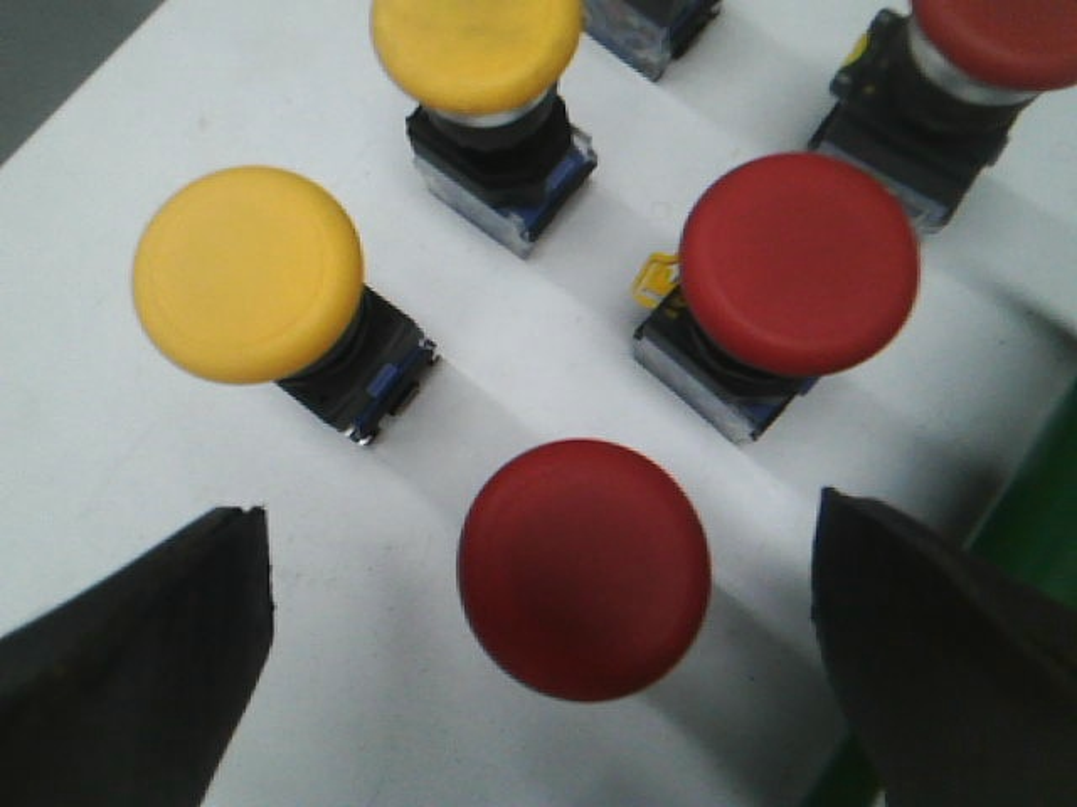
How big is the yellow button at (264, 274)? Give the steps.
Actual size ≈ 3.8 cm
Opposite edges: (135, 274), (362, 274)
Size in pixels = 362 − 135 = 227 px
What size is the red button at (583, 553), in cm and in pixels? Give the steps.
Actual size ≈ 3.8 cm
Opposite edges: (583, 441), (583, 700)
Size in pixels = 700 − 441 = 259 px
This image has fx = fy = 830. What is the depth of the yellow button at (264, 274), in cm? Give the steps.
Depth = focal length × actual size ÷ size in pixels = 830 × 3.8 ÷ 227 = 13.9 cm
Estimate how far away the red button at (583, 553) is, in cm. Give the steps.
Depth = focal length × actual size ÷ size in pixels = 830 × 3.8 ÷ 259 = 12.2 cm
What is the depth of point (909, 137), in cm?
17.7
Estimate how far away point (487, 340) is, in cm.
21.2
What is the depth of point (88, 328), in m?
0.217
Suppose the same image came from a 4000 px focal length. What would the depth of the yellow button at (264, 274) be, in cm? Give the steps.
Depth = focal length × actual size ÷ size in pixels = 4000 × 3.8 ÷ 227 = 67.0 cm
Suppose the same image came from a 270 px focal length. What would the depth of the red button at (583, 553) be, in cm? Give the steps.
Depth = focal length × actual size ÷ size in pixels = 270 × 3.8 ÷ 259 = 4.0 cm
